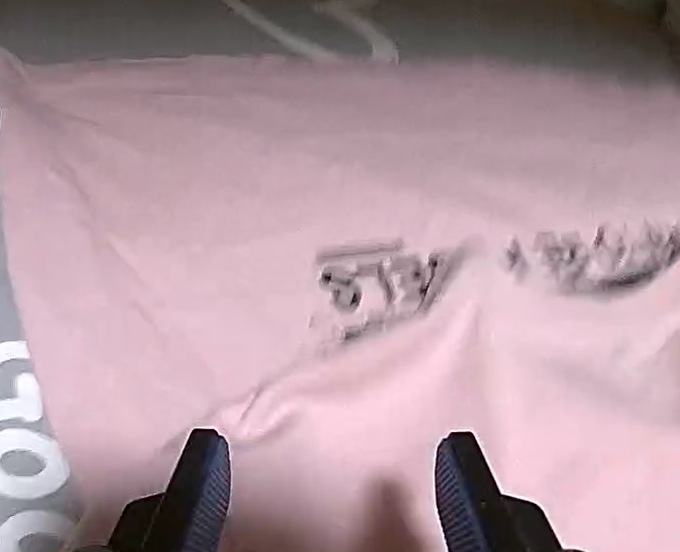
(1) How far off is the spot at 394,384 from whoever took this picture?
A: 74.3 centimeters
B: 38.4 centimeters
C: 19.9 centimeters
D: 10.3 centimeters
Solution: C
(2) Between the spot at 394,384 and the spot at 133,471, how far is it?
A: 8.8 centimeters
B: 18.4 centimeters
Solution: A
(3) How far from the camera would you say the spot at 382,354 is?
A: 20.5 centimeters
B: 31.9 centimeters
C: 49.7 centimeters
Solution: A
